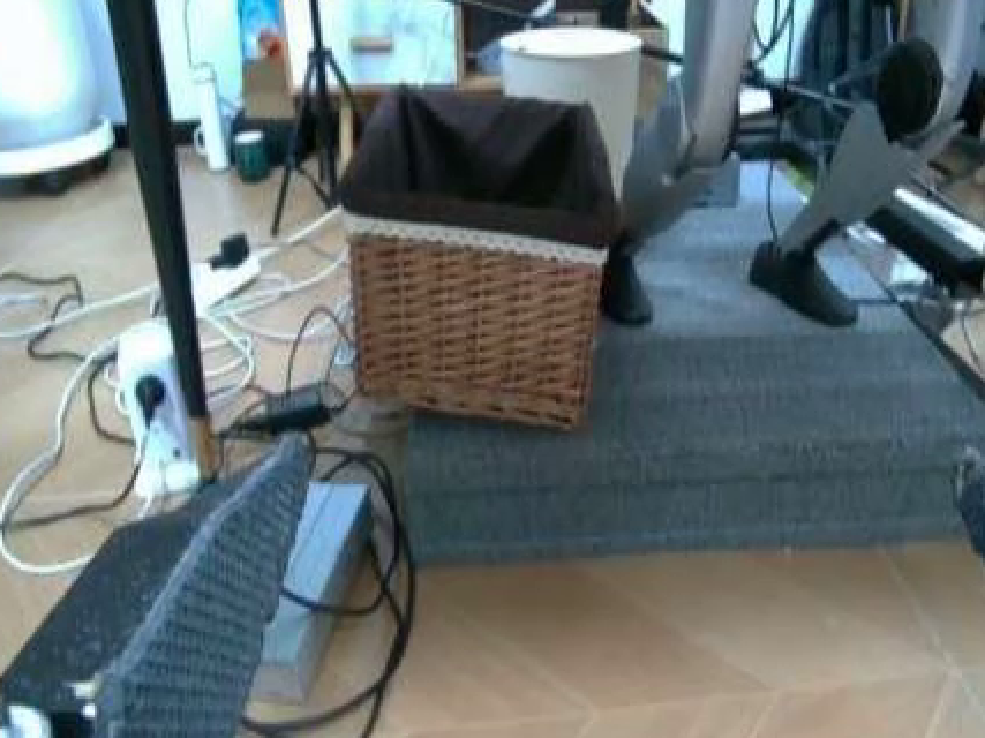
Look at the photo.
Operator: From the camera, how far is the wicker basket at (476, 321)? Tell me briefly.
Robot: The wicker basket at (476, 321) sits 889 millimeters from the camera.
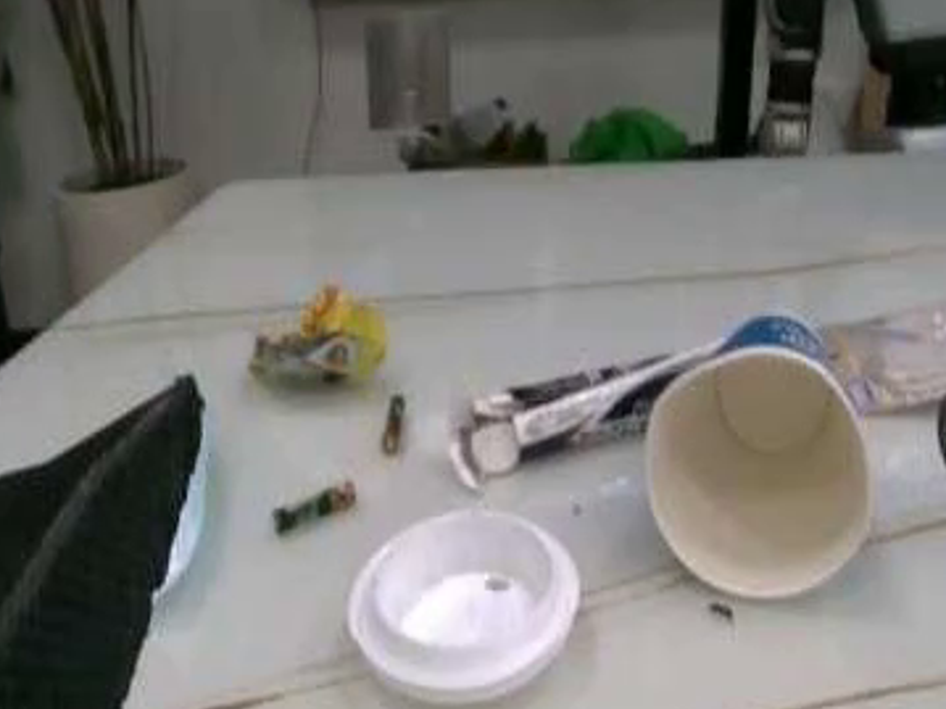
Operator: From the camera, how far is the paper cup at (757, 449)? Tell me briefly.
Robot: The paper cup at (757, 449) sits 364 millimeters from the camera.
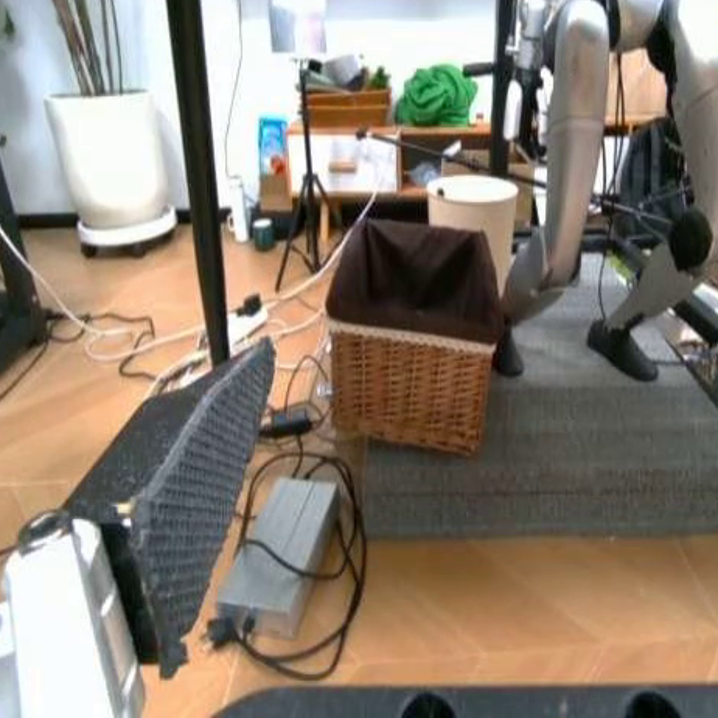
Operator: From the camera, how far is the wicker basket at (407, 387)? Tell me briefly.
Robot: The wicker basket at (407, 387) sits 934 millimeters from the camera.
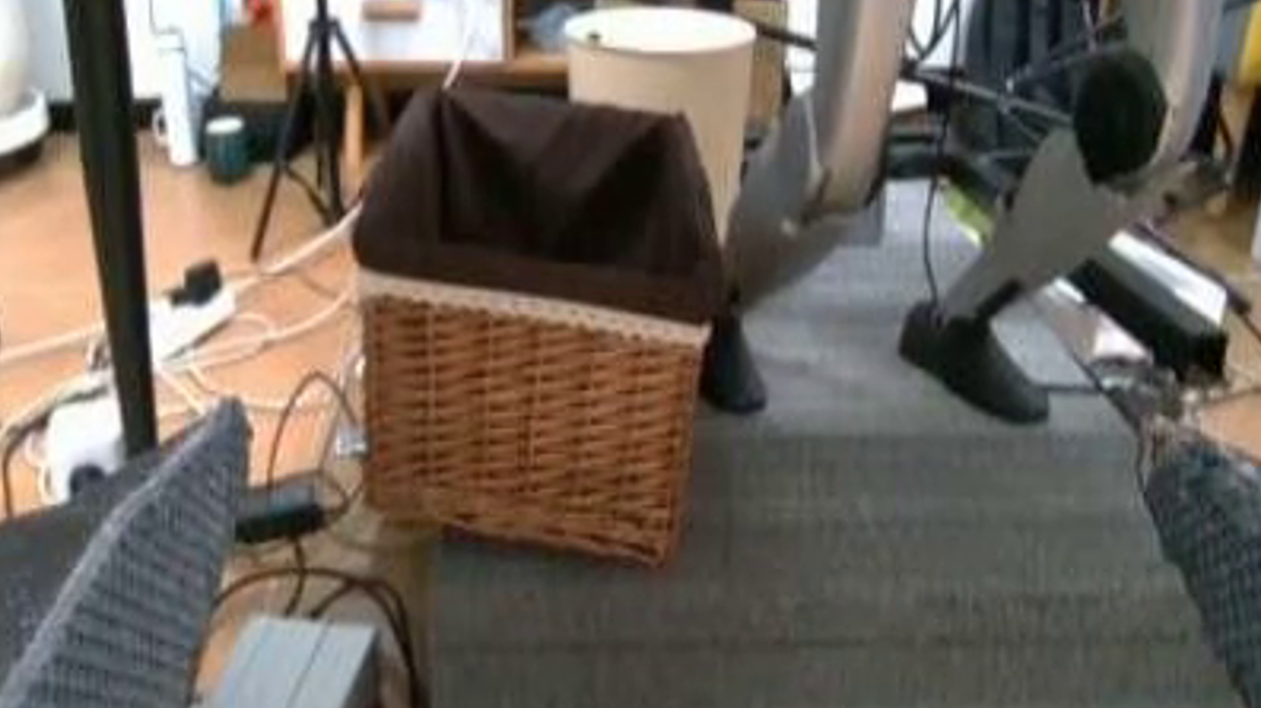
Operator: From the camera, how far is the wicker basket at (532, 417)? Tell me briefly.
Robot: The wicker basket at (532, 417) sits 905 millimeters from the camera.
